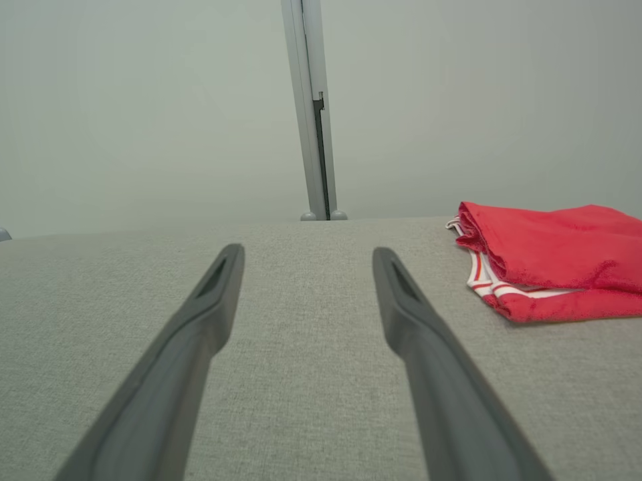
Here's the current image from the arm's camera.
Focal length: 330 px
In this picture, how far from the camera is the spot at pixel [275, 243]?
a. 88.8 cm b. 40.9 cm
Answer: b.
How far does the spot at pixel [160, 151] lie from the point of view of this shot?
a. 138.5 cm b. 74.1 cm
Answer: b.
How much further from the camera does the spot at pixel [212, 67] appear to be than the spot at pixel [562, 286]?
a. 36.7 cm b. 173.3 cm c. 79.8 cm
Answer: a.
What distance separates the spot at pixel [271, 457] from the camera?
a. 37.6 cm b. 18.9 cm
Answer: b.
